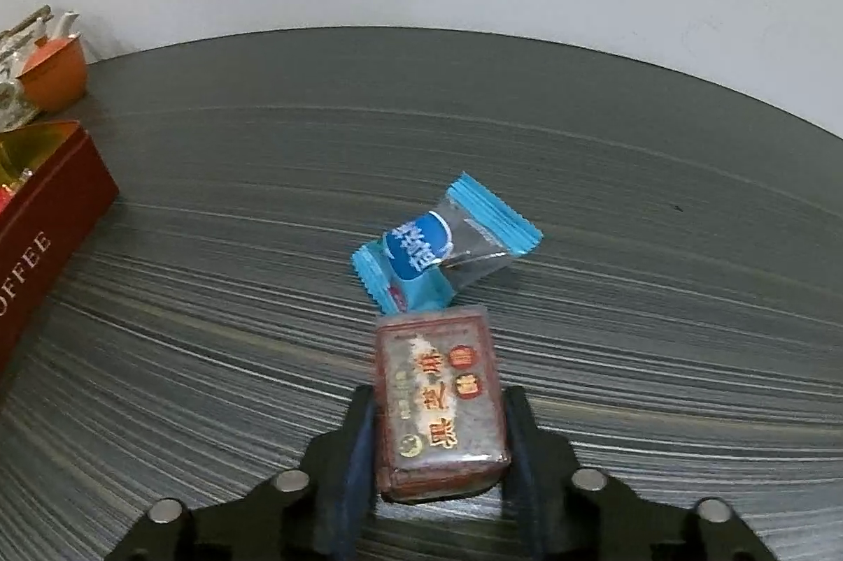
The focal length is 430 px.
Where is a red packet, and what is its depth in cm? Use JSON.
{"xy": [441, 430], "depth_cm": 10.2}
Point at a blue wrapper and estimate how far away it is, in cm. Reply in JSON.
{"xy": [414, 270], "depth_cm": 14.4}
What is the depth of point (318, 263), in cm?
17.3
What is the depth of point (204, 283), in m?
0.166
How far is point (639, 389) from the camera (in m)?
0.139
